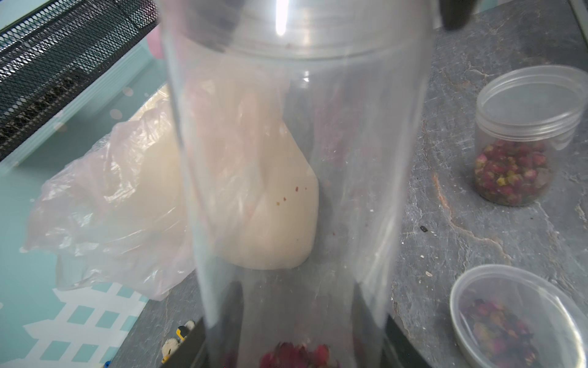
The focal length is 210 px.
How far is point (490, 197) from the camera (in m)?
0.238
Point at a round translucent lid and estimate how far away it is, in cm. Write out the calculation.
Position in the image: (531, 104)
Edges: (532, 67), (532, 140)
Size in pixels = 140 - 67 = 73 px
Actual size ≈ 6.1 cm
Distance from the camera = focal length * actual size / size in pixels = 210 * 6.1 / 73 = 17.5 cm
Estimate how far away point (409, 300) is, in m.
0.230
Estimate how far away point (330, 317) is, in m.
0.068
